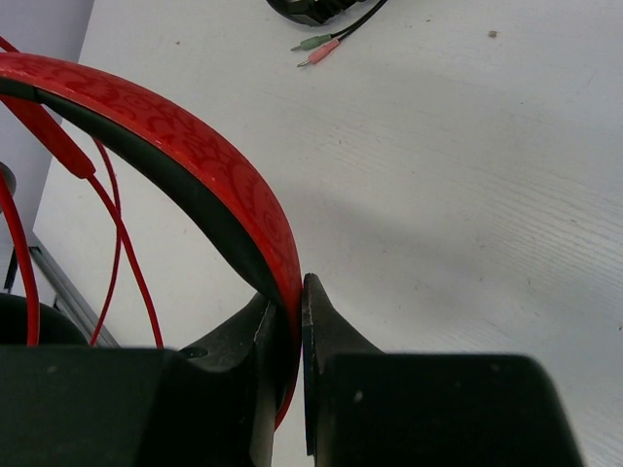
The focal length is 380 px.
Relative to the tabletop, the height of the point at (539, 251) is 0 mm.
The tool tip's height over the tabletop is 174 mm.
